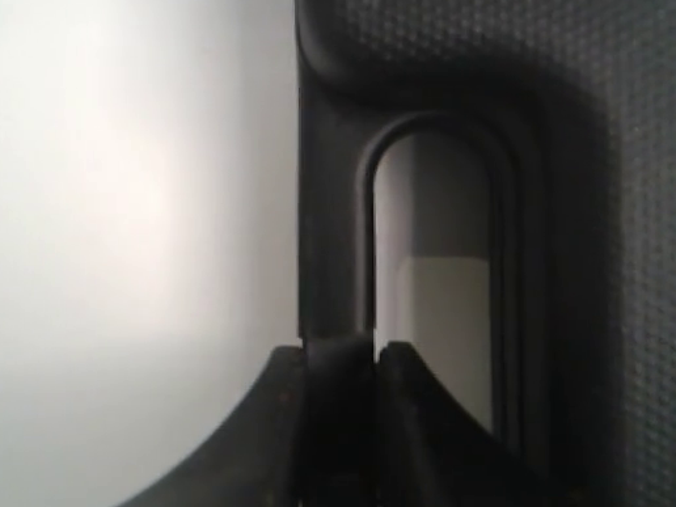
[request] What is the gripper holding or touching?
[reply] The bar beside the slot of a black plastic object
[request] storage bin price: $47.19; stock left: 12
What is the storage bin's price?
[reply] $47.19
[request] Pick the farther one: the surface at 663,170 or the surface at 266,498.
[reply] the surface at 663,170
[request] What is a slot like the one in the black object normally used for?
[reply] Probably as a handle for carrying
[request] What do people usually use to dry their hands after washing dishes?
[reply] A towel
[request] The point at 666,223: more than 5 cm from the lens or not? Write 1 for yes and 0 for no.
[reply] 1
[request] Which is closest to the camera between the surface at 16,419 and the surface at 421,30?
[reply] the surface at 421,30
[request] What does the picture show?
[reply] A close-up of a gripper with its dark fingers closed on the edge bar of a black textured plastic object with a rounded slot, beside a pale surface.
